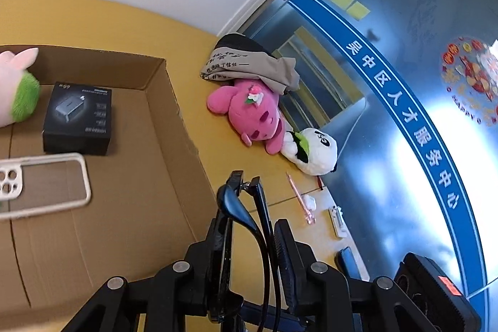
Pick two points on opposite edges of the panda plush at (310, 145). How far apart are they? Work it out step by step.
True size: about 14.5 cm
Opposite edges: (304, 173), (315, 128)
Apparent size = sqrt((315 - 304)^2 + (173 - 128)^2) = 46 px
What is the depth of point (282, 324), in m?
0.136
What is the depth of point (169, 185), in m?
0.339
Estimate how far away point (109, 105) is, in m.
0.271
